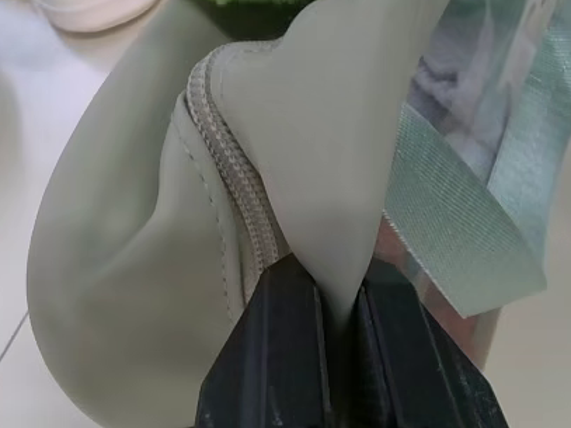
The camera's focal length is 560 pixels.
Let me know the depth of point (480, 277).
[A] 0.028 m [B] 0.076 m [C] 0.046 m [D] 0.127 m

D

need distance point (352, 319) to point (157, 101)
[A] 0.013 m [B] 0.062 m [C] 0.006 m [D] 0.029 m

B

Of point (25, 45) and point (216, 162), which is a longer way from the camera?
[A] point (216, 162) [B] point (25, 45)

B

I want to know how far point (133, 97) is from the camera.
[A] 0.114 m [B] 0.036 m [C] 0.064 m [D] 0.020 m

A

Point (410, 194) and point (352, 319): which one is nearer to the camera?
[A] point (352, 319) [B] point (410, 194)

A

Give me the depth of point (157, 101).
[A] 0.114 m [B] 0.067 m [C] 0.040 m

A

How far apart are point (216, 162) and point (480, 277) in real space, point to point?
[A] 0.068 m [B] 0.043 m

A

